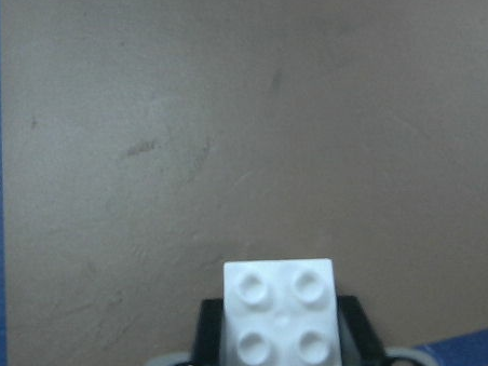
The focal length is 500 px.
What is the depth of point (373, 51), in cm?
20.2
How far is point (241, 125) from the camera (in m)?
0.19
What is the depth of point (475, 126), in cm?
18.4
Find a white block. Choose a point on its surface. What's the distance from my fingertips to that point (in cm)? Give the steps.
Where the fingertips would meet: at (277, 330), depth ≈ 16.0 cm
White block: at (280, 303), depth ≈ 14.7 cm
Forward = object depth - fingertip depth = 14.7 - 16.0 = -1.3 cm
Right of the fingertips ≈ 0.0 cm
Down from the fingertips ≈ -1.2 cm
Total distance = sqrt(forward^2 + right^2 + down^2) = sqrt((-1.3)^2 + 0.0^2 + (-1.2)^2) = 1.8 cm
